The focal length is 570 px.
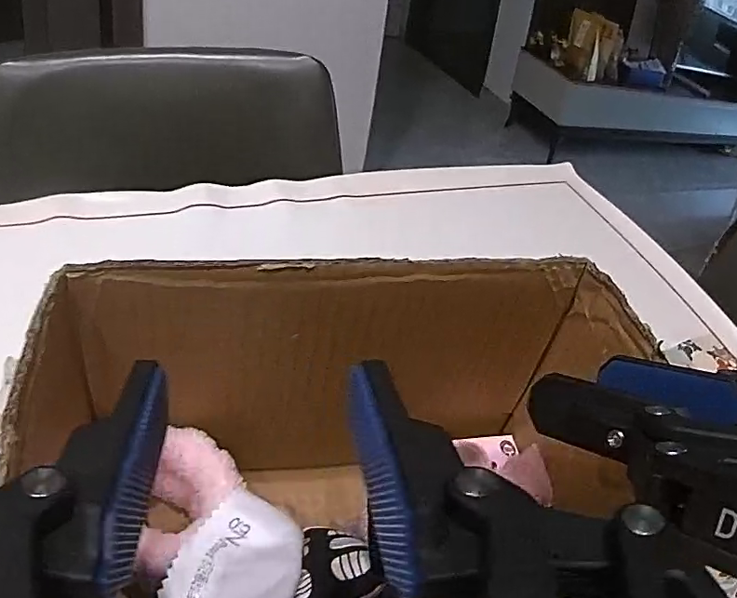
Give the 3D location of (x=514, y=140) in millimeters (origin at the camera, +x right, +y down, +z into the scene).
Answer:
(681, -694, 2484)

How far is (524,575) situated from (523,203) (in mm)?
556

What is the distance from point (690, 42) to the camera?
258.1 cm

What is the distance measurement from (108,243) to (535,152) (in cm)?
229.3

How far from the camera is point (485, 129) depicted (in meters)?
2.518

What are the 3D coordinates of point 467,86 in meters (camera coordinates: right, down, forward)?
(0.559, -1.105, 2.881)

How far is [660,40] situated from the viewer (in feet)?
7.782

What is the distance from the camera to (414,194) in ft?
1.854

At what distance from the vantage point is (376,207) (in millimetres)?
534

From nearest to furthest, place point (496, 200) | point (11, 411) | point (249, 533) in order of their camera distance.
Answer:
point (11, 411) < point (249, 533) < point (496, 200)

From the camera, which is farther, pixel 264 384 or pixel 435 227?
pixel 435 227

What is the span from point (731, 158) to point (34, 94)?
3714 mm

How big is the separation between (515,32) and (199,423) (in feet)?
8.551

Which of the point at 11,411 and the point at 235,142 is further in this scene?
the point at 235,142

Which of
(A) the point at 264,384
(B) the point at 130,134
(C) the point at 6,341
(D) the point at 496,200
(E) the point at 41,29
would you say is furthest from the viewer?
(E) the point at 41,29

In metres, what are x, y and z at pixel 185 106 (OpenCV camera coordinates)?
(-0.172, -0.183, 0.504)

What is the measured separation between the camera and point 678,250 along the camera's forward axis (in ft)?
6.643

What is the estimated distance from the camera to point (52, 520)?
0.235 ft

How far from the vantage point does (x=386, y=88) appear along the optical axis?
8.860 feet

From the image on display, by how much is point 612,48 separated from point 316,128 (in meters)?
2.134

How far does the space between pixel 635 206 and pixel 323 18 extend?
1.605 meters

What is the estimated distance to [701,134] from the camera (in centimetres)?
258.0

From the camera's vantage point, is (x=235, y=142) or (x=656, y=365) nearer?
(x=656, y=365)
